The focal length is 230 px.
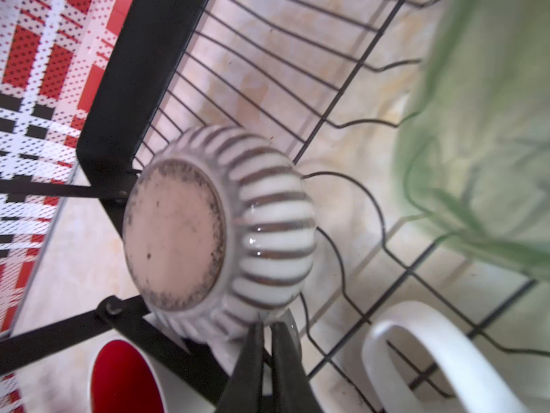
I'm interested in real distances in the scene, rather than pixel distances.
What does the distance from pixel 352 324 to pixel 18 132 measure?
1.503ft

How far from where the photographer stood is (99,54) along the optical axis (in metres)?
0.315

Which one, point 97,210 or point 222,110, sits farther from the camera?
point 97,210

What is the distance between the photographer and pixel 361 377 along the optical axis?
0.149 meters

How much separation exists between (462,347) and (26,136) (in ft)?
1.612

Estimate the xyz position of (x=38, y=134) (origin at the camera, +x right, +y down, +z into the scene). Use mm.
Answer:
(-342, -97, 318)

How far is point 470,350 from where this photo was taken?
0.080 meters

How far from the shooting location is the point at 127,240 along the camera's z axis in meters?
0.110

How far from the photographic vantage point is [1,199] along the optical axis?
32.9cm

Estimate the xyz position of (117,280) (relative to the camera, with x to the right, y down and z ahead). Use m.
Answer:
(-0.192, 0.084, 0.275)

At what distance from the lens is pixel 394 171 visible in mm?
135

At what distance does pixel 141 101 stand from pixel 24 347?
0.178 m

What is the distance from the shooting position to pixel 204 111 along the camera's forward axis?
0.669 feet

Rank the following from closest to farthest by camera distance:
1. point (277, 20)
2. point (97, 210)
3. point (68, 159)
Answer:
point (277, 20), point (97, 210), point (68, 159)

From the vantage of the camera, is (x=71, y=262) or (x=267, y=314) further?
(x=71, y=262)

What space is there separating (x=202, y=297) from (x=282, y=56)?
0.527 feet

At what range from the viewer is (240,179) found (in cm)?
8.5

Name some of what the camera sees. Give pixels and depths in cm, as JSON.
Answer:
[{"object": "ribbed white mug", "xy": [217, 221], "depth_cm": 8.6}, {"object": "red-inside mug", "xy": [124, 379], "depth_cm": 17.1}]
